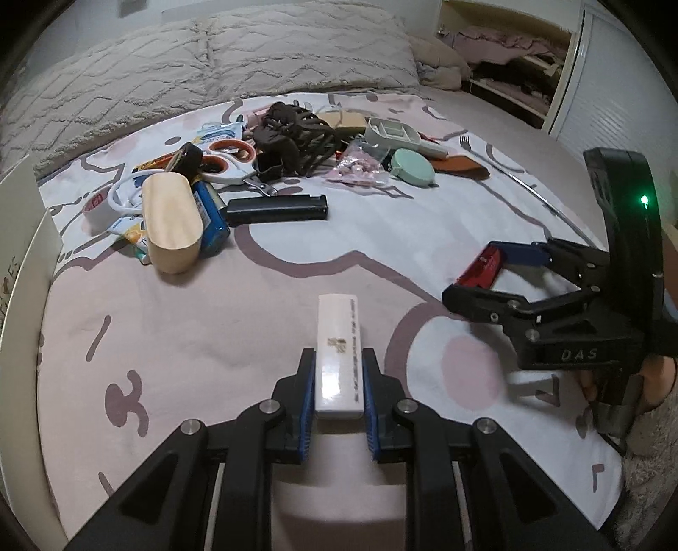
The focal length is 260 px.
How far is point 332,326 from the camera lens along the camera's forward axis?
0.111 metres

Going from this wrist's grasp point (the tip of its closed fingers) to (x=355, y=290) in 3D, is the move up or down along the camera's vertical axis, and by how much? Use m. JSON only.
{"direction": "up", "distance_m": 0.035}

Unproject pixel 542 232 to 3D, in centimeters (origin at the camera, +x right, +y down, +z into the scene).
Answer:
(22.8, -6.5, 21.6)

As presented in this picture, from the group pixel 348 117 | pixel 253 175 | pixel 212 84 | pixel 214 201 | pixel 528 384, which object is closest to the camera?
pixel 528 384

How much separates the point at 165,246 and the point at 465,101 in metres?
1.130

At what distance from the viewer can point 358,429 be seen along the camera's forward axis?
4.02 inches

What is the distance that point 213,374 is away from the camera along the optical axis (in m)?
0.112

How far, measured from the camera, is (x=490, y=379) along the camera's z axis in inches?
4.71

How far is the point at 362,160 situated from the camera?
22.2cm

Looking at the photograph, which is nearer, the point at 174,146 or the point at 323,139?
the point at 323,139

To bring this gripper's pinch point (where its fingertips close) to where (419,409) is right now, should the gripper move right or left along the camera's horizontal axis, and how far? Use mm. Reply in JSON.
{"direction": "right", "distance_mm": 27}

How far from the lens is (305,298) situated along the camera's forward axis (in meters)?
0.142

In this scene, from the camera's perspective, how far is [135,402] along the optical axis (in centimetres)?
9.5

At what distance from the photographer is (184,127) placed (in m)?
0.278

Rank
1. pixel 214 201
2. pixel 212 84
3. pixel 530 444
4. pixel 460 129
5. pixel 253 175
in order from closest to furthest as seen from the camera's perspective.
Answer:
1. pixel 530 444
2. pixel 214 201
3. pixel 253 175
4. pixel 460 129
5. pixel 212 84

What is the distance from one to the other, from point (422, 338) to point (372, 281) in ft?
0.147

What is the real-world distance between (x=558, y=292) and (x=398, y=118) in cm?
39.4

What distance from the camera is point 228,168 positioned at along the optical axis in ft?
0.648

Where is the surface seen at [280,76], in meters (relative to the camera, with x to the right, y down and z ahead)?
(-0.137, -0.527, 0.467)

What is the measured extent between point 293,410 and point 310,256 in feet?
0.340

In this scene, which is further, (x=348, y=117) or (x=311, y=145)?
(x=348, y=117)

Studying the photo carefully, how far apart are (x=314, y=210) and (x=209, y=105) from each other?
19.78 inches

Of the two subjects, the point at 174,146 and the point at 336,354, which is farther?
the point at 174,146

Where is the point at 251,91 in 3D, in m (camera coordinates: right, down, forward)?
(-0.200, -0.471, 0.458)

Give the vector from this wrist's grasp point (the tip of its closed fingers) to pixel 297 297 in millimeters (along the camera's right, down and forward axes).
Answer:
(-21, -32, 12)

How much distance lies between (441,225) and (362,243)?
78 millimetres

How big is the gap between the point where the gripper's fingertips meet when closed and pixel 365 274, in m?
0.054
